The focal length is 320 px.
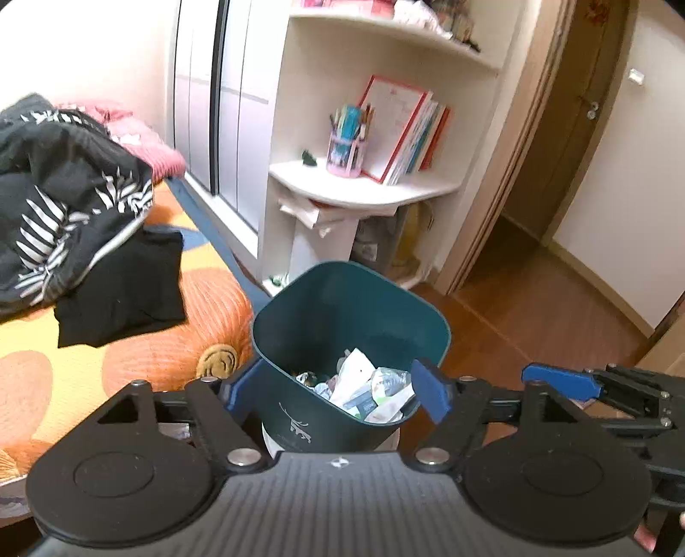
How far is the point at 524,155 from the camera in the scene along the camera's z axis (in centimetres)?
82.8

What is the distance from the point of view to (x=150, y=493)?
43mm

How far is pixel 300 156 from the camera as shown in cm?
80.3

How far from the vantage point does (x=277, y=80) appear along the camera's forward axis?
617mm

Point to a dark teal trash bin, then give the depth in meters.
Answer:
(355, 308), 0.529 meters

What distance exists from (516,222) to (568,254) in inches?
16.28

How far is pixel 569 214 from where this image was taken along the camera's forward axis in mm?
1546

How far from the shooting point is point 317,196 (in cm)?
70.4

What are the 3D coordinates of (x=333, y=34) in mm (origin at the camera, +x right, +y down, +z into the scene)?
(-13, -604, 599)

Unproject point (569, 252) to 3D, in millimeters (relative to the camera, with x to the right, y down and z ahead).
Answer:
(1433, -201, 1608)

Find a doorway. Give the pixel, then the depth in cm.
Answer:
(557,171), 152.6 cm

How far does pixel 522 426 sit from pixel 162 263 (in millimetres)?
501

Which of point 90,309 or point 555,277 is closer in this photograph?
point 90,309

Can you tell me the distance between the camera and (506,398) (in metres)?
0.09

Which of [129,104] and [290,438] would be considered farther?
[129,104]

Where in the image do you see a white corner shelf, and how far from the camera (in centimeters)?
(364, 188), 76.1 centimeters

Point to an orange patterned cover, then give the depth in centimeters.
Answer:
(141,351), 36.7 centimeters

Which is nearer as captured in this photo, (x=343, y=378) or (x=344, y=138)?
(x=343, y=378)

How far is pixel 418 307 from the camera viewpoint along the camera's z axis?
1.514 feet

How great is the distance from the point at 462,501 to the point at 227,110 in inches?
46.32

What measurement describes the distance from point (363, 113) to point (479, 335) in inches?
32.55
